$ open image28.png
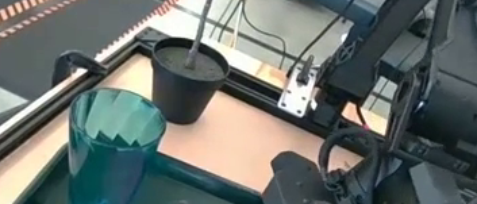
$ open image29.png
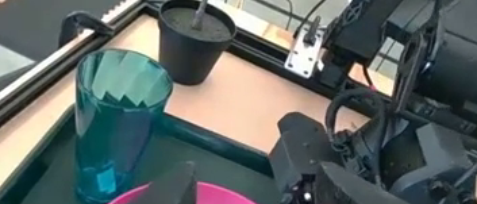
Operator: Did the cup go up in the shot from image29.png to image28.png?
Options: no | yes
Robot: no
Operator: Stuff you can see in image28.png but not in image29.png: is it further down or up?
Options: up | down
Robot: up
